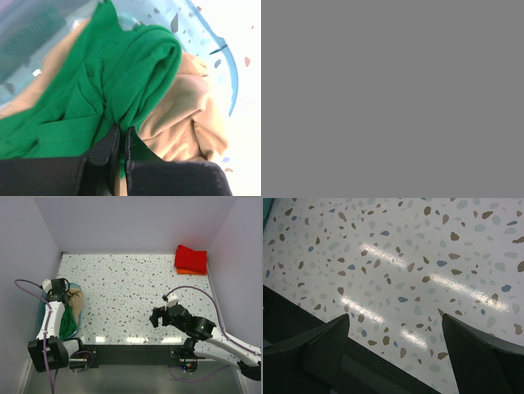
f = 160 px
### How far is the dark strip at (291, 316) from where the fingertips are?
0.336 m

